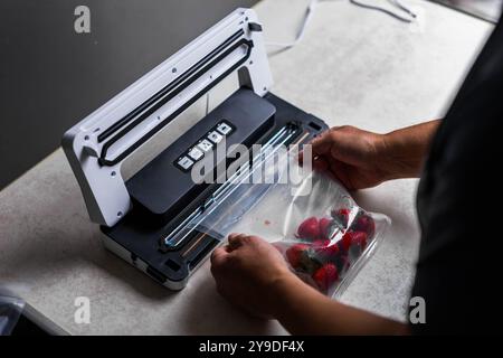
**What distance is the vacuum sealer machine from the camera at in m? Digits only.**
1.46

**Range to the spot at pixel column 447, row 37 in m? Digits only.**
1.81

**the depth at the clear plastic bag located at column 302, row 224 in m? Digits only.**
1.46

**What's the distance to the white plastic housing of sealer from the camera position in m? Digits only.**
1.47

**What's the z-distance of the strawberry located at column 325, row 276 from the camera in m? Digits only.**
1.40

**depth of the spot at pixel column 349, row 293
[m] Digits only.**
1.43

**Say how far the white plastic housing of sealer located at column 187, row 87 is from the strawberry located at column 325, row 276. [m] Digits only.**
0.32

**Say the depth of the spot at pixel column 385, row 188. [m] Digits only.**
1.55

